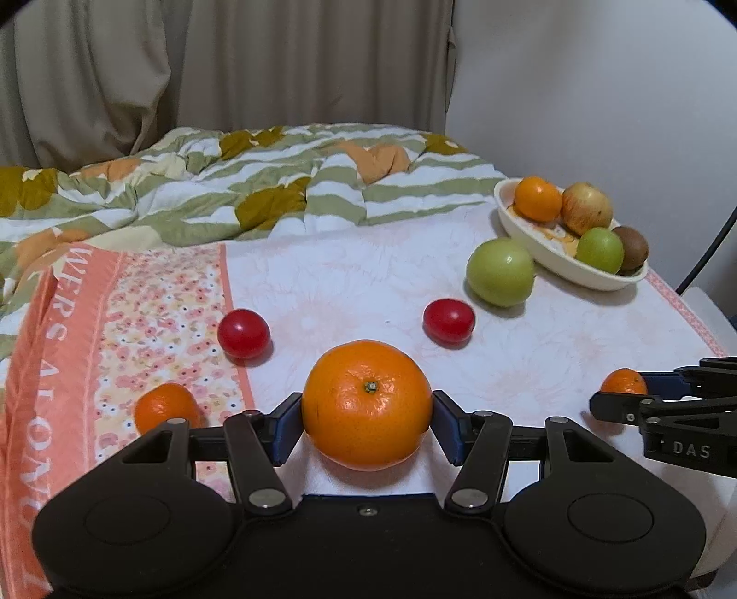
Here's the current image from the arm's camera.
Identify the green apple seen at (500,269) and give its position relative to the camera as x, y, z in inches, using the axes x right, y down, z forward.
=> (3.7, -1.5, 9.1)
